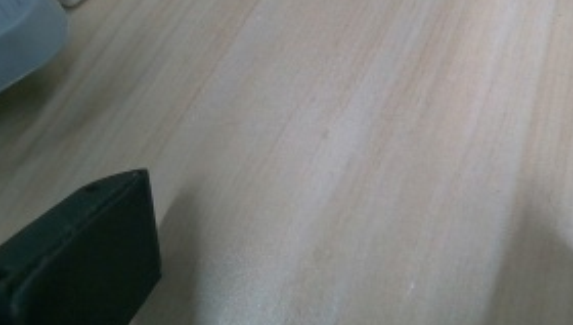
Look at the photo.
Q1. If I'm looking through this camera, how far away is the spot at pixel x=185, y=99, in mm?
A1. 120 millimeters

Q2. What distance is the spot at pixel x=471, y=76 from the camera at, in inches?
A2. 4.6 inches

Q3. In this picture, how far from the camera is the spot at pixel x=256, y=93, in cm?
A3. 11.9 centimeters

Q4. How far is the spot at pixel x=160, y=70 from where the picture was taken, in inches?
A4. 4.9 inches

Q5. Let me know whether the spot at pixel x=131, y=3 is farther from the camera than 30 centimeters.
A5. nope

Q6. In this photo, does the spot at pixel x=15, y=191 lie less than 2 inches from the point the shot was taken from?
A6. nope

